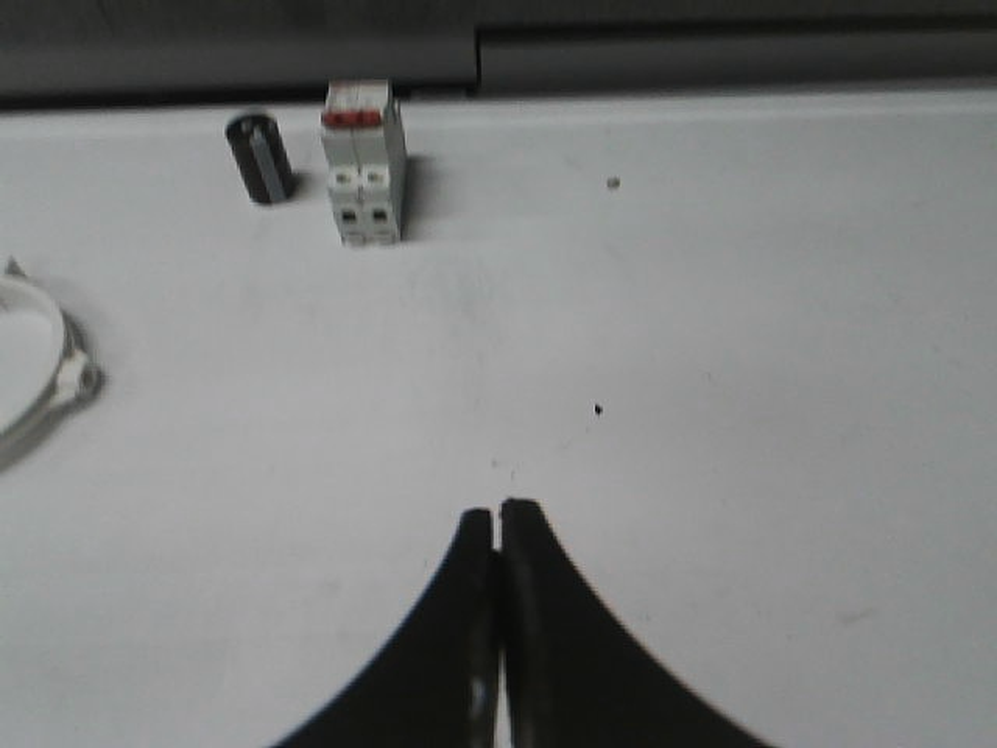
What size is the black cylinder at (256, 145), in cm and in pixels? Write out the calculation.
Real size: about 5.3 cm
Opposite edges: (246, 114), (274, 201)
Size in the image = sqrt((274 - 246)^2 + (201 - 114)^2) = 91 px
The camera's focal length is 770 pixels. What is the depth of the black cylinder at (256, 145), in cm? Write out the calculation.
Distance = focal length * real size / size in the image = 770 * 5.3 / 91 = 44.8 cm
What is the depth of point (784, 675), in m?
0.299
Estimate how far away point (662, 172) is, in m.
0.490
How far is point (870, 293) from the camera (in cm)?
42.0
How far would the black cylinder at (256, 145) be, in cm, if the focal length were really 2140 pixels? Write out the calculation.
Distance = focal length * real size / size in the image = 2140 * 5.3 / 91 = 124.6 cm
